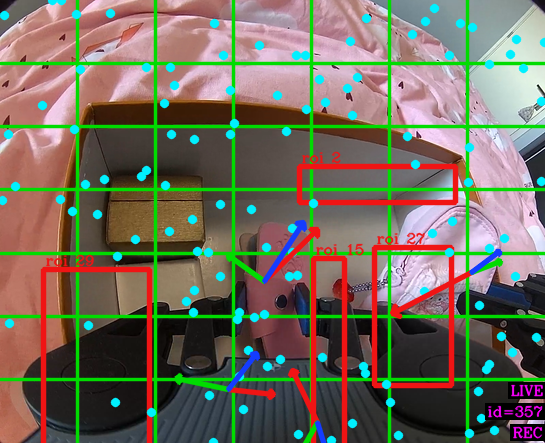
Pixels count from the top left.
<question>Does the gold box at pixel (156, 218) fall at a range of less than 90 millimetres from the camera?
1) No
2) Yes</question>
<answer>1</answer>
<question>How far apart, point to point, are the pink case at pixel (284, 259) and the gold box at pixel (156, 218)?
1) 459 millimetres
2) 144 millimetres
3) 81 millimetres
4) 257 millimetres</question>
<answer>3</answer>
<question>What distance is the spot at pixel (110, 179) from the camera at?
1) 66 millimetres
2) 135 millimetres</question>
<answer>2</answer>
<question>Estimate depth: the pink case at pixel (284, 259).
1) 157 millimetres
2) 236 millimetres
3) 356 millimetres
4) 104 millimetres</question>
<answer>1</answer>
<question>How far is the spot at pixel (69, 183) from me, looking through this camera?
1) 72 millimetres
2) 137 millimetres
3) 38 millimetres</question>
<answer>1</answer>
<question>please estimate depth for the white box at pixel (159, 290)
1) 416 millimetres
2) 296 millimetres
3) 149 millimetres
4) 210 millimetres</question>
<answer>3</answer>
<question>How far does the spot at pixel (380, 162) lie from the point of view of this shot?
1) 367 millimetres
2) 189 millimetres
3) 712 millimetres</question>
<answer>2</answer>
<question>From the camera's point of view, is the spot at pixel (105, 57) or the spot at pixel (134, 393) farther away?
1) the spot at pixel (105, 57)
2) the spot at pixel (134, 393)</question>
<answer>1</answer>
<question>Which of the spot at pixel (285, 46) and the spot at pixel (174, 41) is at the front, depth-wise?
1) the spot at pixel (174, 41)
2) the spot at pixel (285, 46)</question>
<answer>1</answer>
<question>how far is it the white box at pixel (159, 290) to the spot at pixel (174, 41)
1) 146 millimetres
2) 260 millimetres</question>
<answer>2</answer>
